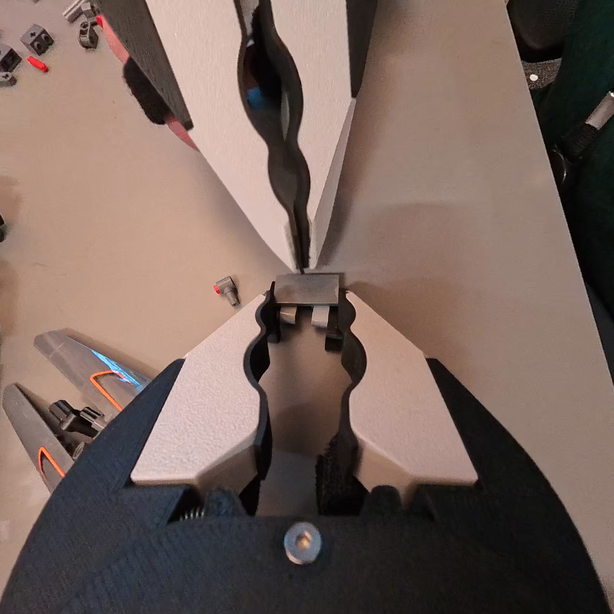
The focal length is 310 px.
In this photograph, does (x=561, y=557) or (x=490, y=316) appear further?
(x=490, y=316)

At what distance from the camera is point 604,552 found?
0.406 feet

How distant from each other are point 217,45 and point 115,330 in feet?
0.453

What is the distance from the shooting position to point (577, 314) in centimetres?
15.4

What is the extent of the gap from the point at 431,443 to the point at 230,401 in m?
0.049

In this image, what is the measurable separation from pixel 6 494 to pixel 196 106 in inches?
7.78

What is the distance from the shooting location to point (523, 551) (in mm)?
49

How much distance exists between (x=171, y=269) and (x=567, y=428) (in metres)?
0.214

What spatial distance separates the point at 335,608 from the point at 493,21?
0.304 m

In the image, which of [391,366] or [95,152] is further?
[95,152]

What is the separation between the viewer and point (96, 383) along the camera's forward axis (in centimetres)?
14.5

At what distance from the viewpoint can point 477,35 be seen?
0.209 m

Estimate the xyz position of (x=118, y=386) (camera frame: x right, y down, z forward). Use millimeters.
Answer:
(-90, 38, 144)

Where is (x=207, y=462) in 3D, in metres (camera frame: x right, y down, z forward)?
(-0.021, 0.033, 0.063)

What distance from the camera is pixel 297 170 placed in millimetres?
129

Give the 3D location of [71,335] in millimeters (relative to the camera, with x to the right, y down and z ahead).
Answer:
(-129, 16, 168)

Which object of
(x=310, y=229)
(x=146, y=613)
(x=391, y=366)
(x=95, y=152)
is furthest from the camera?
(x=95, y=152)

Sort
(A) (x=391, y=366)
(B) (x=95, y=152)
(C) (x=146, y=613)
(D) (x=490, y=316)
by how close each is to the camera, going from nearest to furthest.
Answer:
1. (C) (x=146, y=613)
2. (A) (x=391, y=366)
3. (D) (x=490, y=316)
4. (B) (x=95, y=152)

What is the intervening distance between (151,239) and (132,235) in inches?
0.50

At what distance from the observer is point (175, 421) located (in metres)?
0.072

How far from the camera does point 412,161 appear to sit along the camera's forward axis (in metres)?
0.186

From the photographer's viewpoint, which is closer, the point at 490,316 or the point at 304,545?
the point at 304,545

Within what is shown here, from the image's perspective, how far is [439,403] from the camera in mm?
77
